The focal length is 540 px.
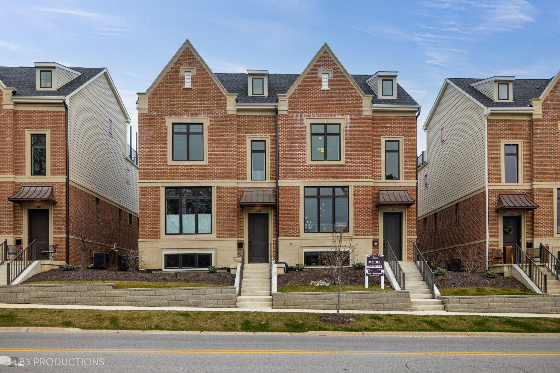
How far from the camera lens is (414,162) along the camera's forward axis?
2767 centimetres

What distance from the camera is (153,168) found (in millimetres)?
26641

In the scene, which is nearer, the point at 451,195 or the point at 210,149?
the point at 210,149

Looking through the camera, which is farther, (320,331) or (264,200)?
(264,200)

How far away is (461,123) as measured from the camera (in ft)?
103

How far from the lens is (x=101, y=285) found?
20.0m

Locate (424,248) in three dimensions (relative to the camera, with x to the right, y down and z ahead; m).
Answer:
(10.37, 4.42, 38.53)

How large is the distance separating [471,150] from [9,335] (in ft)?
79.5

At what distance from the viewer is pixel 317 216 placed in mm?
27078

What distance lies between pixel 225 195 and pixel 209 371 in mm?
16570

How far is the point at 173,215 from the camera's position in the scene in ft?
87.6

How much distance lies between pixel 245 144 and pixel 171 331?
13.0 metres

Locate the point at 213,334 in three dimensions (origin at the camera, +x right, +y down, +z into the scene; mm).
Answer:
(-1995, 4455, 16188)

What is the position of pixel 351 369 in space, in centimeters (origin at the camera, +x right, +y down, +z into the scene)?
(147, 379, 1111)

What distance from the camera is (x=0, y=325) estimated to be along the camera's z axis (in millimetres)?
16156

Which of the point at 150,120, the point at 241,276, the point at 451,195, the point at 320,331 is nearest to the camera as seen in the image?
the point at 320,331

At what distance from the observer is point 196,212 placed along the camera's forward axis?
26.8 meters

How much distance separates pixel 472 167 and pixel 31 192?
2283 cm

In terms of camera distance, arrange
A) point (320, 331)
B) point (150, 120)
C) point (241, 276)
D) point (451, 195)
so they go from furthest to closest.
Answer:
point (451, 195), point (150, 120), point (241, 276), point (320, 331)

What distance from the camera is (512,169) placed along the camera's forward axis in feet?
92.3

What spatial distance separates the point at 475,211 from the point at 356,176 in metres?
7.19

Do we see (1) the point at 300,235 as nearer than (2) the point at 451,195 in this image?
Yes

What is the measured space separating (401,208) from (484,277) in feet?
17.0
